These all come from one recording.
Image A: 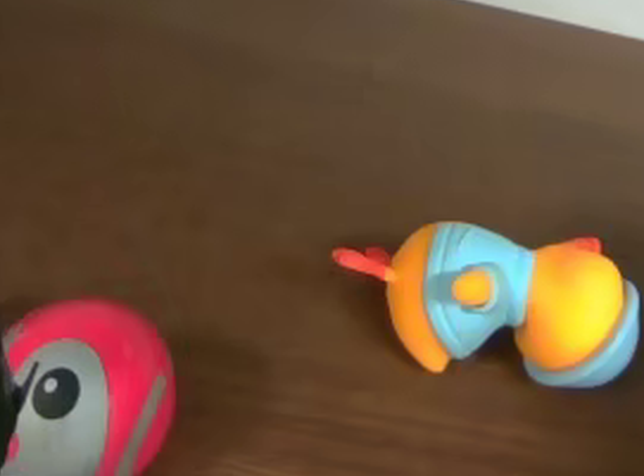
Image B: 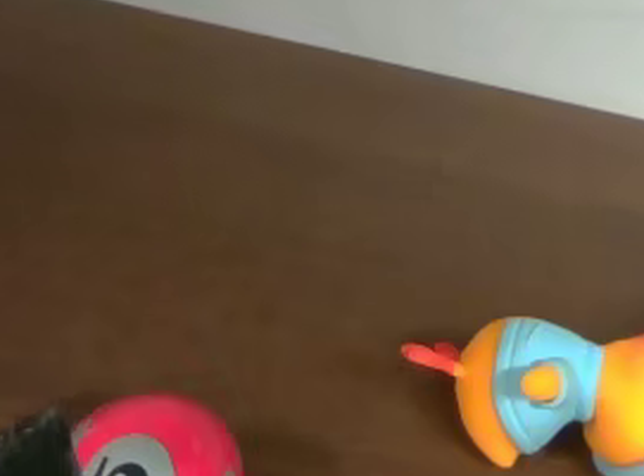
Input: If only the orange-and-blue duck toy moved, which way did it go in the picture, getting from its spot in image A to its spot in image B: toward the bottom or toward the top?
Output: toward the bottom
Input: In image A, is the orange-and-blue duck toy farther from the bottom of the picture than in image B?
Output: yes
